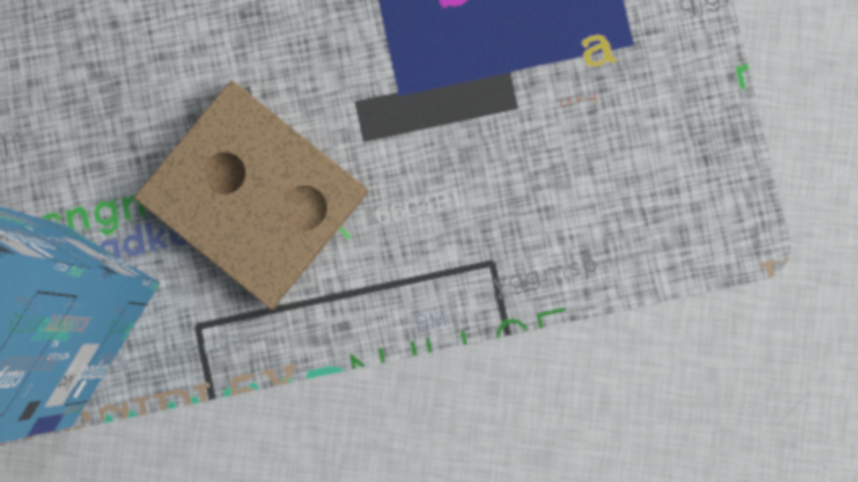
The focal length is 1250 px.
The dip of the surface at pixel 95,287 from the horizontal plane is 90 deg.
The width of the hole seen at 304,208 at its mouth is 1.7 centimetres.
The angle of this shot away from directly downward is 5 deg.
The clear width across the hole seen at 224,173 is 1.6 centimetres.
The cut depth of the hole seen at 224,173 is 0.8 centimetres.
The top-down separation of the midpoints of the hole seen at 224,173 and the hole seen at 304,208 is 3.3 centimetres.
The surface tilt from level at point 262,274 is 0 deg.
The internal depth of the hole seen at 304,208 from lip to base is 0.4 centimetres.
